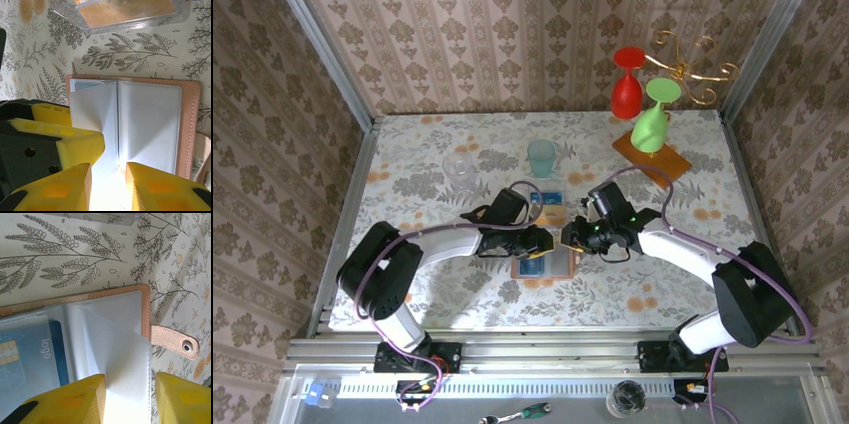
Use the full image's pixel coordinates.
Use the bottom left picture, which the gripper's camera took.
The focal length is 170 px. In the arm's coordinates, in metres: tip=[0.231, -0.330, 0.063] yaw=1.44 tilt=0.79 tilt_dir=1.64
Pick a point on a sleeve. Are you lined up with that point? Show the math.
Sleeve: pixel (126, 358)
Where the gripper would land if lowered straight down: (131, 381)
Gap right in the image ≈ -0.003 m
Gap up in the image ≈ 0.016 m
Image right, in the arm's axes = (cos(yaw), sin(yaw)) = (cos(1.44), sin(1.44)) = (0.130, 0.991)
Image up, in the arm's axes = (-sin(yaw), cos(yaw)) = (-0.991, 0.130)
Move = gap right × image right + gap up × image up = -0.003 × (0.130, 0.991) + 0.016 × (-0.991, 0.130) = (-0.016, -0.001) m
Goal = tip + move = (0.231, -0.330) + (-0.016, -0.001) = (0.215, -0.331) m
Length of the move = √((-0.016)² + (-0.001)²) = 0.016 m
Lined up (within 0.02 m)? 0.016 < 0.02, so yes
